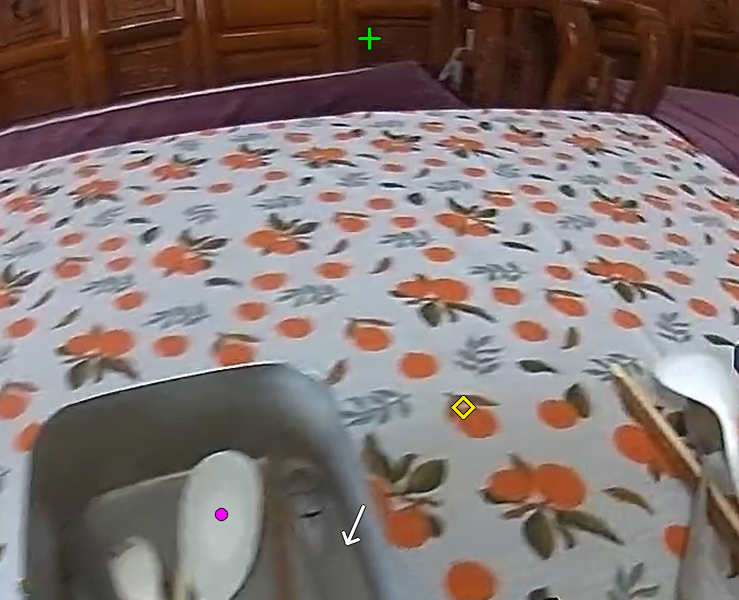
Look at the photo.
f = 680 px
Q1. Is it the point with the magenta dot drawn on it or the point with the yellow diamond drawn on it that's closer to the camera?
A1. point with the magenta dot drawn on it

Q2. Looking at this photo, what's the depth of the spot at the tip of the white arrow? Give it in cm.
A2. 26.0

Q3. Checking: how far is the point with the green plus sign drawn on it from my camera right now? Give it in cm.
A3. 129.3

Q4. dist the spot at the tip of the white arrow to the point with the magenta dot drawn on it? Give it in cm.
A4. 5.3

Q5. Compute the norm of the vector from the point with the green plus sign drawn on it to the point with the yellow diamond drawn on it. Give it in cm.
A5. 112.5

